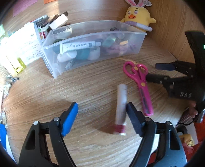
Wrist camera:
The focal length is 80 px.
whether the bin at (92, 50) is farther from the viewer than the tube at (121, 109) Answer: yes
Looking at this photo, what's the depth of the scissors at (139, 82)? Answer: about 5.7 inches
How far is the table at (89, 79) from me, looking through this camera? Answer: about 6.1 inches
